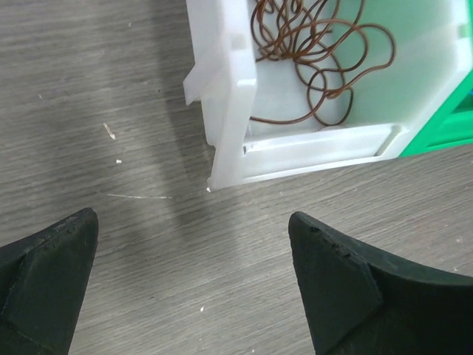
L/R offset to the white bin located at [242, 89] from the tips (centimeters)? Right: 2 cm.
How far is the white bin located at [242, 89] beyond where the jaws currently end, along the gripper axis (centimeters)? 2 cm.
Given the gripper's current pointing direction, how far ahead of the fingertips is the green plastic bin located at [466, 122] (centimeters)? 7 cm.
which way to nudge the arm for the green plastic bin located at [466, 122], left or right Right.
